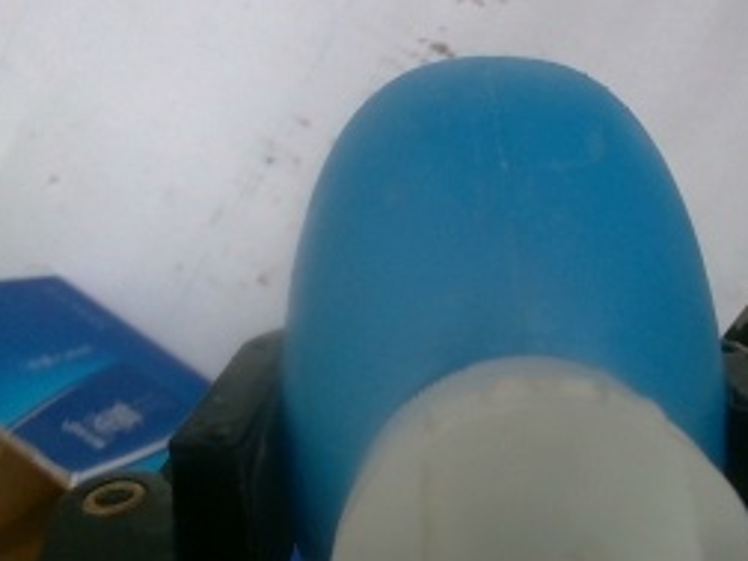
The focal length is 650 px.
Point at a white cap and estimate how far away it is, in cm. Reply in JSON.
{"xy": [544, 559], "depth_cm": 5.3}
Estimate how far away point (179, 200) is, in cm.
41.0
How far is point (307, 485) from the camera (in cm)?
8.2
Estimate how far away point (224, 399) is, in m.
0.08
